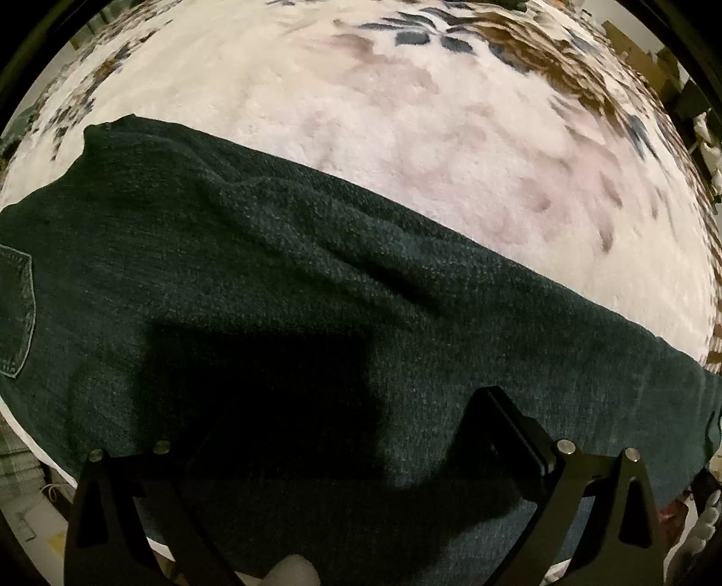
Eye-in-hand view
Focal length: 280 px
Measure how much further back pixel (228,313) is relative to pixel (186,466).
(1) 8.2 cm (2) 3.7 cm
2
How far from pixel (268,282) is pixel (186,466)?
(1) 6.7 cm (2) 3.2 cm
1
From this vantage point, how far off is pixel (529,360)?
(1) 19.8 cm (2) 38.8 cm (3) 5.2 cm (4) 10.1 cm
4
Range to pixel (514,239)?
(1) 10.4 cm (2) 17.4 cm (3) 48.3 cm (4) 29.0 cm
1
What's the depth of pixel (579,357) in this frame?
(1) 18.0 cm (2) 5.9 cm (3) 10.3 cm (4) 3.3 cm
3
How far does the camera sit from pixel (268,282)?
(1) 4.3 cm (2) 2.0 cm (3) 9.4 cm
3
